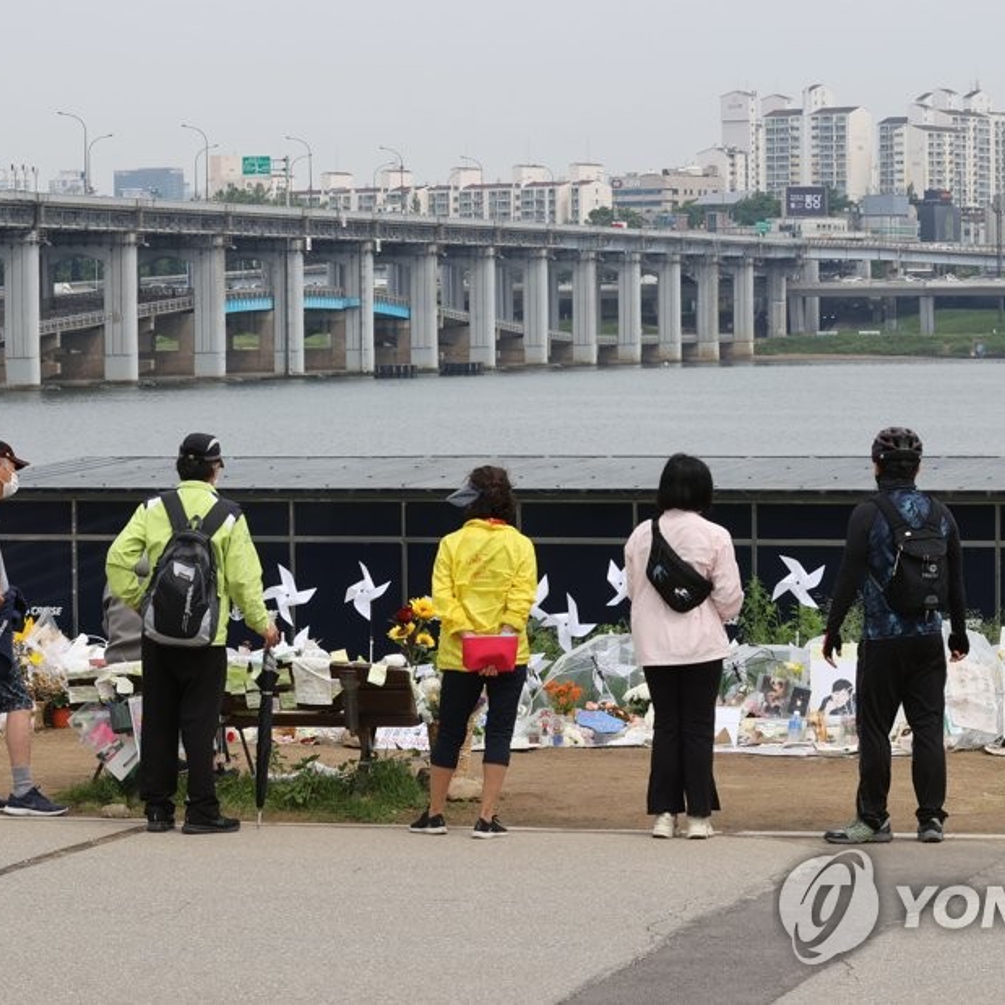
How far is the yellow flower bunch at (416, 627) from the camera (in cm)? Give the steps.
Endpoints: (413, 598), (413, 665)
Real size ≈ 36.3 cm
Size in pixels = 665 − 598 = 67 px
Focal length ≈ 2490 px
Depth = focal length × real size / size in pixels = 2490 × 36.3 / 67 = 1349.1 cm
